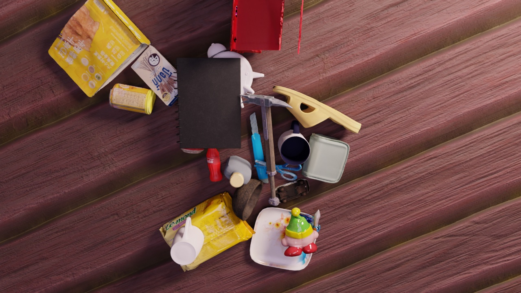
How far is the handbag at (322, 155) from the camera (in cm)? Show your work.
Edges: (331, 137), (320, 181)
Physical span ~ 12.5 cm
Apparent span = sqrt((331 - 320)**2 + (181 - 137)**2) = 45 px
Focal length ~ 370 px
Depth = focal length * physical span / apparent span = 370 * 12.5 / 45 = 102.8 cm
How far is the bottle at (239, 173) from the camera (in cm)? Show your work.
Edges: (237, 155), (237, 187)
Physical span ~ 8.6 cm
Apparent span = 187 - 155 = 32 px
Depth = focal length * physical span / apparent span = 370 * 8.6 / 32 = 99.4 cm
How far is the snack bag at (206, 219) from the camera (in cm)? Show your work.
Edges: (181, 267), (251, 227)
Physical span ~ 23.5 cm
Apparent span = sqrt((251 - 181)**2 + (267 - 227)**2) = 81 px
Depth = focal length * physical span / apparent span = 370 * 23.5 / 81 = 107.3 cm
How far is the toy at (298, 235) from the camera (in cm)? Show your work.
Edges: (296, 207), (296, 256)
Physical span ~ 13.9 cm
Apparent span = 256 - 207 = 49 px
Depth = focal length * physical span / apparent span = 370 * 13.9 / 49 = 105.0 cm
